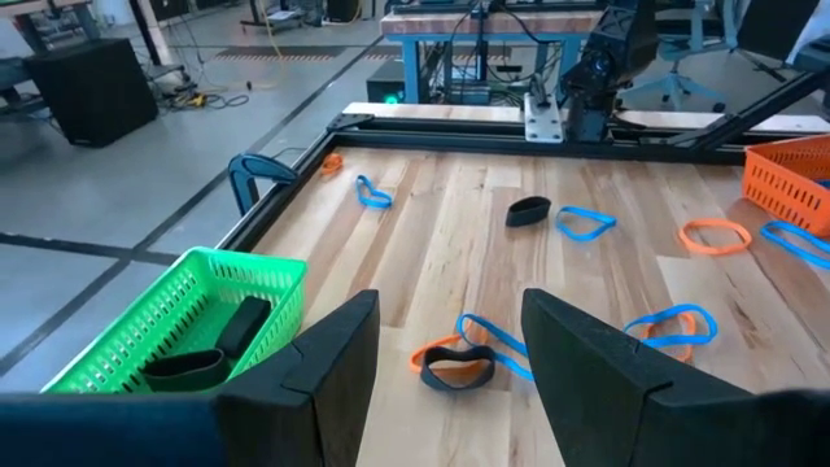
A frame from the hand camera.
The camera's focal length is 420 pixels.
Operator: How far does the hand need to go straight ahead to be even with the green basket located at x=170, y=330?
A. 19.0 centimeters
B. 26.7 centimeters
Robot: A
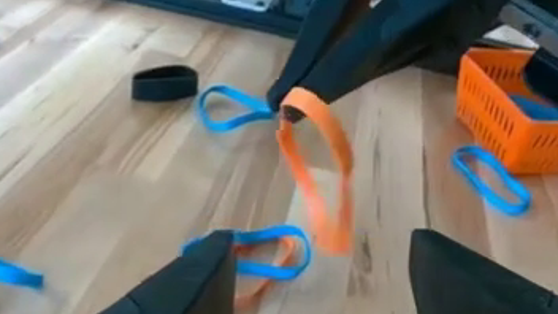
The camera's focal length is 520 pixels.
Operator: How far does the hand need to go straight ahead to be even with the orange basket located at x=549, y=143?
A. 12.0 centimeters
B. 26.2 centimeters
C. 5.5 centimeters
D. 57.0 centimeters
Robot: B
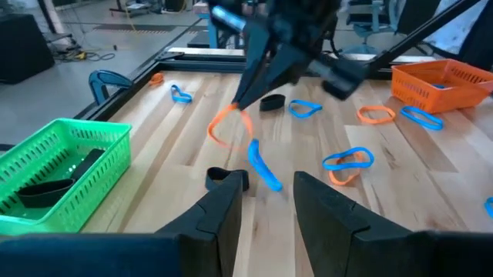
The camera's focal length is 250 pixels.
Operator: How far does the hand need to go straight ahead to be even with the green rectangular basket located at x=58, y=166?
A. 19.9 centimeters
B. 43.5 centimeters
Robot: A
